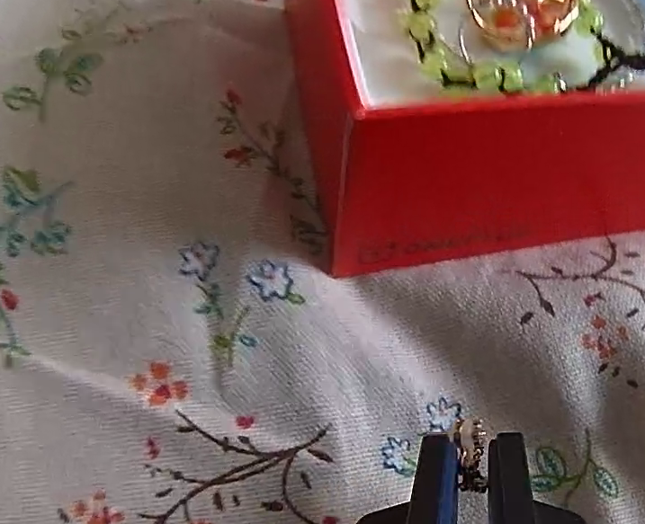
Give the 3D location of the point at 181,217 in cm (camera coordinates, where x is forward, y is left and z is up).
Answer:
(15.3, 3.4, 1.0)

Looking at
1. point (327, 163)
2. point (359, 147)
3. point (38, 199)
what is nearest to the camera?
point (359, 147)

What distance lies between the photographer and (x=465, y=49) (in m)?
0.133

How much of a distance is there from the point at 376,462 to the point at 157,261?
0.216 feet

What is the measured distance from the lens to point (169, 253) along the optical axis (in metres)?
0.149

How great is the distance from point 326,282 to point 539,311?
0.163ft

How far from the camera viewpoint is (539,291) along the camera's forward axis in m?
0.149

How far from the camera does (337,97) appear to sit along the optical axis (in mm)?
113

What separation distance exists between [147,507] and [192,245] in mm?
59

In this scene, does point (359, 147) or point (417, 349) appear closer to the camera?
point (359, 147)

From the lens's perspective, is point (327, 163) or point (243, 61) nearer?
point (327, 163)

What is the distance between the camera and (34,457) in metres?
0.131

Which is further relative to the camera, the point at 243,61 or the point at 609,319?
the point at 243,61

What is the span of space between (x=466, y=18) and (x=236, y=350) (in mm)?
88

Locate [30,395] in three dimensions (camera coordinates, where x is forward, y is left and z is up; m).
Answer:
(0.136, 0.067, -0.029)

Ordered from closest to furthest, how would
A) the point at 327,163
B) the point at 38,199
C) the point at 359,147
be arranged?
the point at 359,147
the point at 327,163
the point at 38,199

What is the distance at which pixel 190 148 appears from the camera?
16.1 centimetres

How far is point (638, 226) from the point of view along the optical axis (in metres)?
0.154

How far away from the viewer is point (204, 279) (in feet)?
0.482

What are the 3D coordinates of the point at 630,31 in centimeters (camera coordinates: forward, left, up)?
(14.6, -7.5, 6.0)

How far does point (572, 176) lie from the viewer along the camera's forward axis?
129 mm

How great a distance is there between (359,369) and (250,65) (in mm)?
87

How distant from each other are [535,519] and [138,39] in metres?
0.158
